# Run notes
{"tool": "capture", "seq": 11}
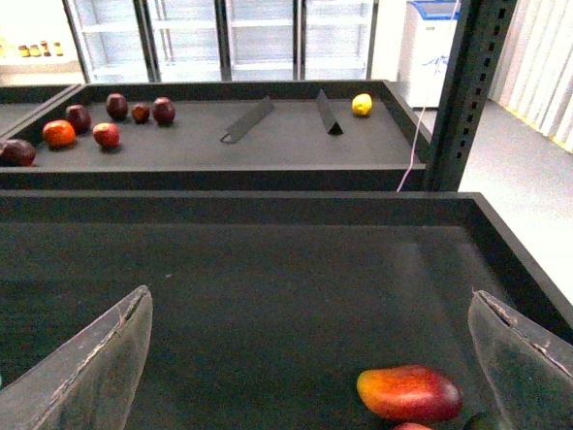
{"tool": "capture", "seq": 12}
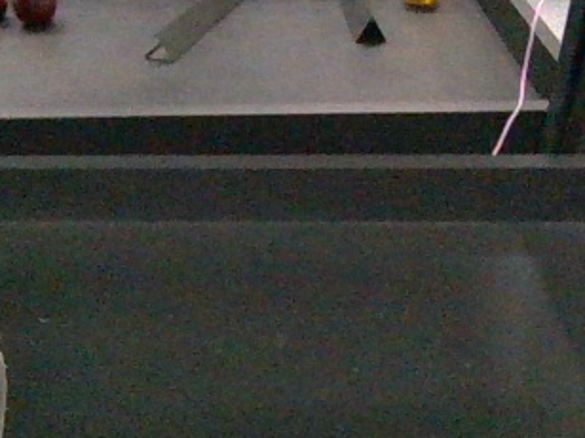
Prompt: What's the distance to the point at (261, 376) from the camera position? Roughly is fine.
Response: 0.65 m

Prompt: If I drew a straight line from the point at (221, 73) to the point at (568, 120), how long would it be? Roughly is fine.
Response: 0.52 m

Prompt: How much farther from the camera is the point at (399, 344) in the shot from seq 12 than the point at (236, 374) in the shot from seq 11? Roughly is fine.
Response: 0.16 m

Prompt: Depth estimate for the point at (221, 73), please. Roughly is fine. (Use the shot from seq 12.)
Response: 1.15 m

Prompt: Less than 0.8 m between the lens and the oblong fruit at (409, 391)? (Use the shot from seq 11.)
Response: yes

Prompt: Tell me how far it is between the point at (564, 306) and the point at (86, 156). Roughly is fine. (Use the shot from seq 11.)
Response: 1.18 m

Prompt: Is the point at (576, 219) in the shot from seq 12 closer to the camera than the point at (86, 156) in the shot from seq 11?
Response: yes

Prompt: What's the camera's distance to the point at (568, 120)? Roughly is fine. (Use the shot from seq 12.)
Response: 0.86 m

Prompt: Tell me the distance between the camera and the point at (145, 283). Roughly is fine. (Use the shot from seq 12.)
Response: 0.75 m

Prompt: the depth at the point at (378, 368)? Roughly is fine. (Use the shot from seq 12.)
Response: 0.66 m

